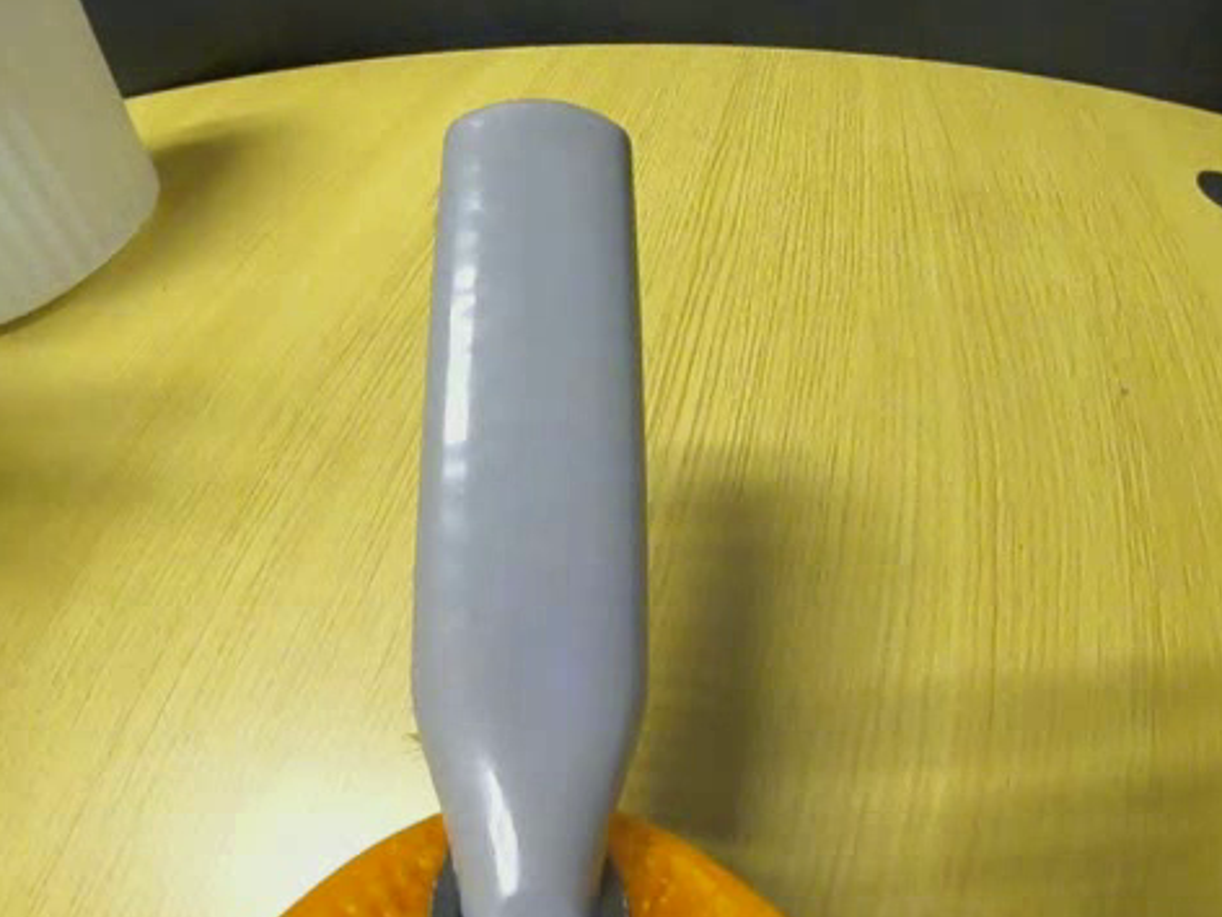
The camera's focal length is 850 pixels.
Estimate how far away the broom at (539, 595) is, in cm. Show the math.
Physical size ≈ 3.1 cm
Opposite edges: (415, 595), (645, 595)
Apparent size = 645 − 415 = 230 px
Distance = focal length × physical size / apparent size = 850 × 3.1 / 230 = 11.5 cm
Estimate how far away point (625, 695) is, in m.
0.109
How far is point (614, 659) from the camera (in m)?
0.110
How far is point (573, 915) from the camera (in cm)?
10.2
